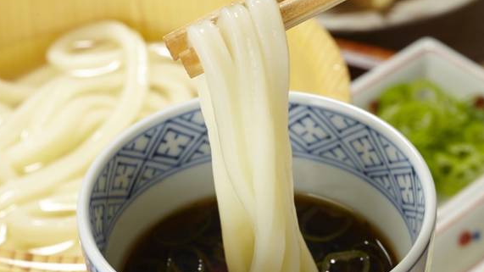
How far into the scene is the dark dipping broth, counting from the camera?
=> about 291 millimetres
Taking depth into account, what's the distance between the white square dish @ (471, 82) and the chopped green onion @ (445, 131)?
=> about 31 millimetres
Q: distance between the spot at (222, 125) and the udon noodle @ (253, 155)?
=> about 9 millimetres
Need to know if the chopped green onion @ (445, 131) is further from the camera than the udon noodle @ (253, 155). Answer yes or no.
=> yes
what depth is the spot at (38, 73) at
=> about 416 millimetres
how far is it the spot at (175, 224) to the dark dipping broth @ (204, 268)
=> about 14 millimetres
